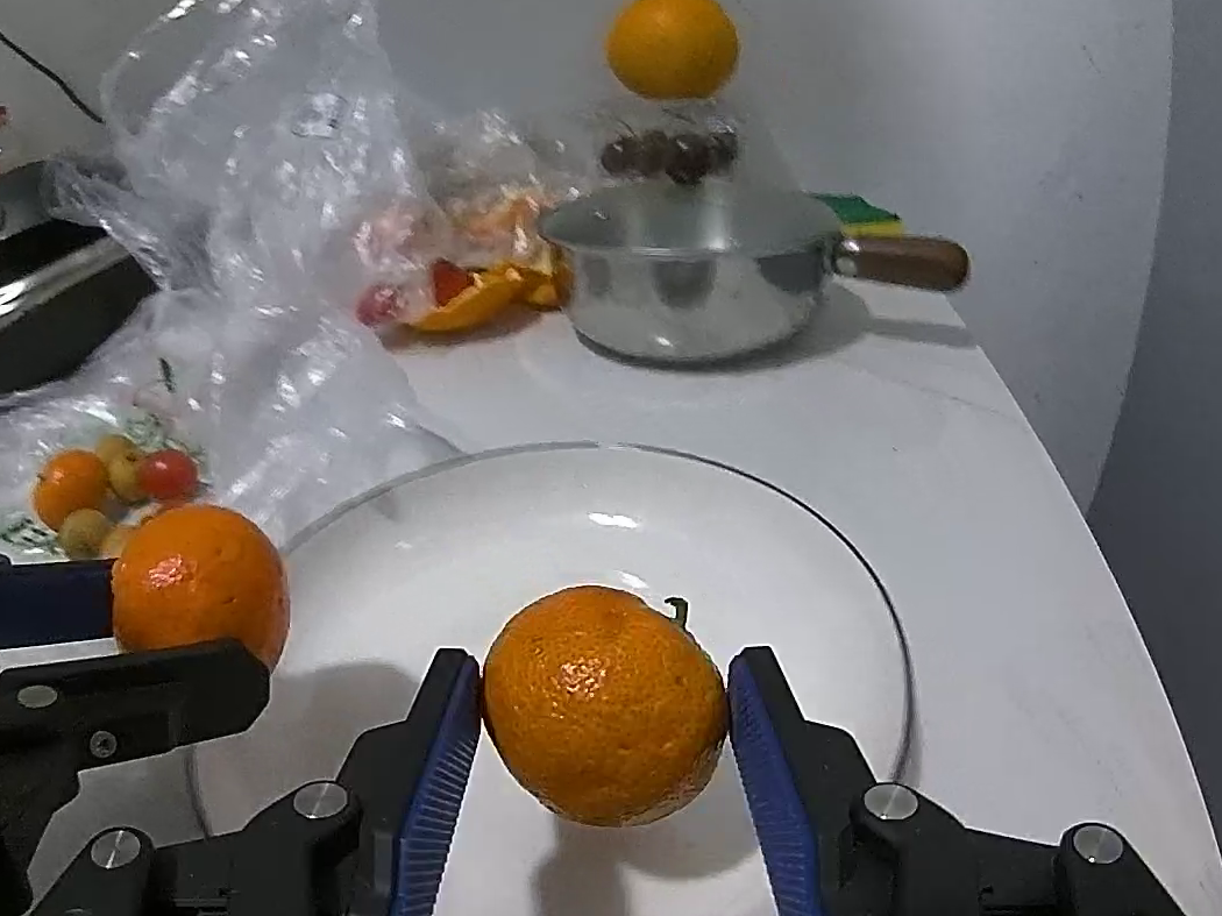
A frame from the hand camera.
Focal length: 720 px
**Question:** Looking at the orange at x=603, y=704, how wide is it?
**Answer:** 4.2 centimeters, roughly.

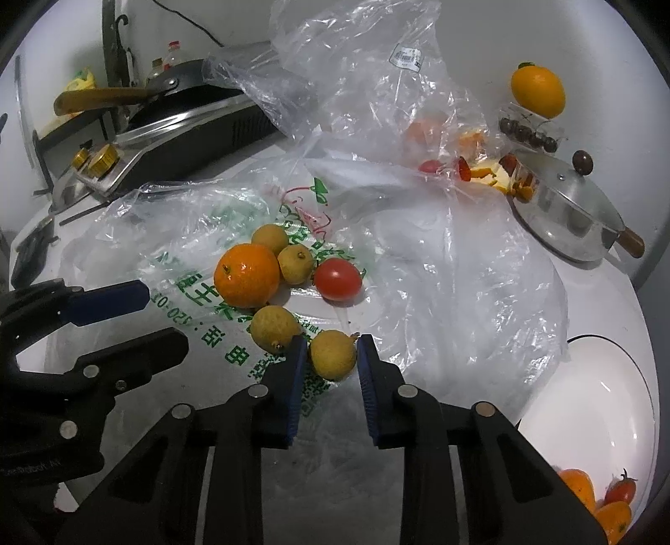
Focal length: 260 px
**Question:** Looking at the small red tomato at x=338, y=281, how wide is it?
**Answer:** 2.5 centimeters, roughly.

